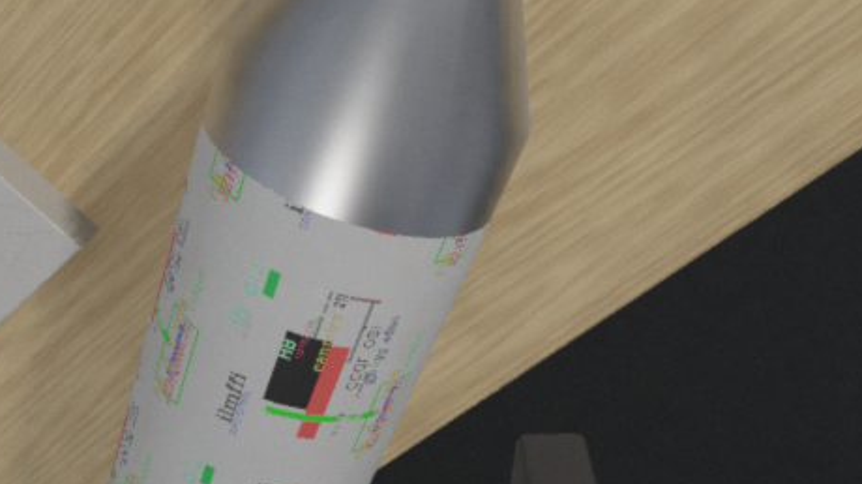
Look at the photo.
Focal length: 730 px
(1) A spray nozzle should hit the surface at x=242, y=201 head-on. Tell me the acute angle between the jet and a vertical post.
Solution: 31 deg
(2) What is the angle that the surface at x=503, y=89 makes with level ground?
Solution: 55 deg
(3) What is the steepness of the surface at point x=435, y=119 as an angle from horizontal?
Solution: 33 deg
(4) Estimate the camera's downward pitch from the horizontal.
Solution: 63 deg
